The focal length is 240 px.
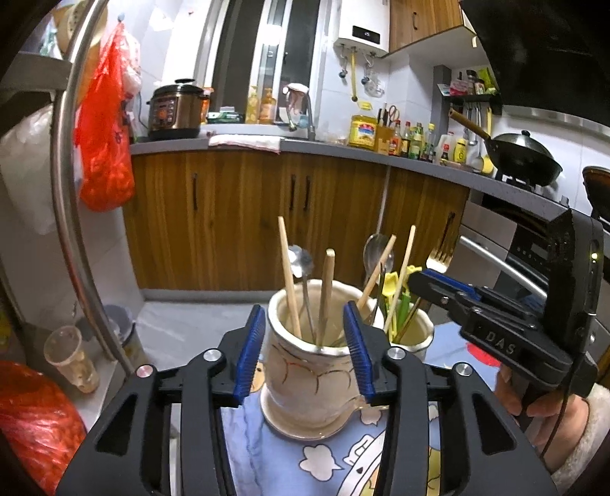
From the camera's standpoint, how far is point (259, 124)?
1294mm

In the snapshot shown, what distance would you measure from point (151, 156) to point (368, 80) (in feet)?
4.543

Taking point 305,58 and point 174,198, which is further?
point 305,58

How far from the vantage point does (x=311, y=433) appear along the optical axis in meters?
0.183

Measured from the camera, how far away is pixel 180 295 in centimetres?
106.0

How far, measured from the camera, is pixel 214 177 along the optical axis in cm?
85.6

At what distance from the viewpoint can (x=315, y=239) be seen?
107.5cm

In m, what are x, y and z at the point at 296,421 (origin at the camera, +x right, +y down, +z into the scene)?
(-0.009, 0.163, 0.185)

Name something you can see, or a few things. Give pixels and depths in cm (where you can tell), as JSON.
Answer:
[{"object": "blue cartoon-print cloth", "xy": [324, 466]}, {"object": "small steel spoon", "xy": [301, 261], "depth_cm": 19.4}]

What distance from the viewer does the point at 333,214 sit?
1040 millimetres

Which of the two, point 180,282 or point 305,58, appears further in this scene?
point 305,58

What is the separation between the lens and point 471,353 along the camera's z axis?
306 millimetres

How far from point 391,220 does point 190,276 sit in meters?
0.967

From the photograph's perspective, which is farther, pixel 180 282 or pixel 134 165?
pixel 180 282

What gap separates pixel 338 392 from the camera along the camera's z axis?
0.488 feet

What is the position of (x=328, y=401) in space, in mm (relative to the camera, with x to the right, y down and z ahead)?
(17, 111, 150)

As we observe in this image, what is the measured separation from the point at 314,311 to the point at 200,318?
3.290ft

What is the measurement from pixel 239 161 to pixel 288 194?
0.245 m
